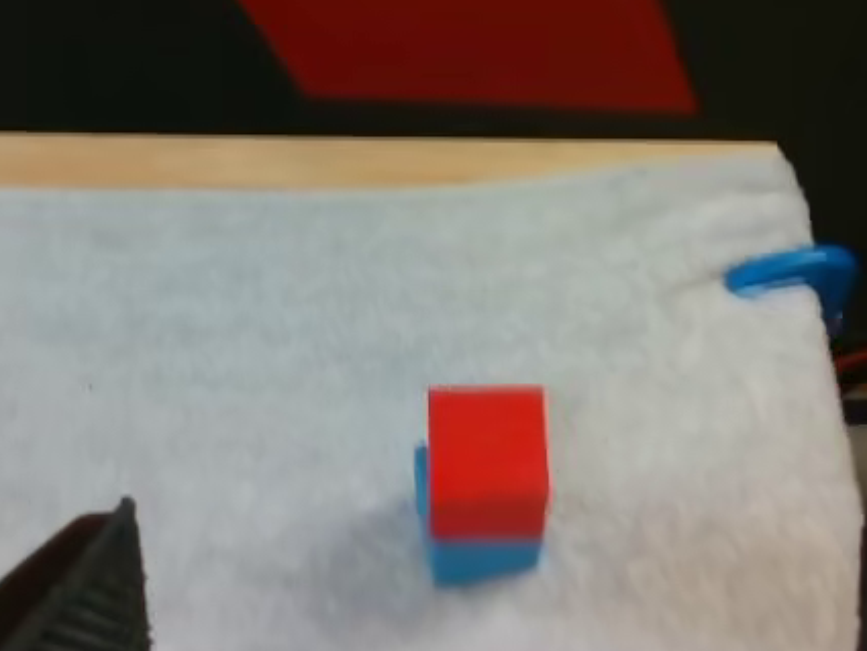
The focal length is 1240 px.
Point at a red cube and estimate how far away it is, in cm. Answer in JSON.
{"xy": [488, 486], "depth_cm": 39.3}
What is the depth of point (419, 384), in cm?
49.9
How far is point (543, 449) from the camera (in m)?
0.400
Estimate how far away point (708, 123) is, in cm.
100.3
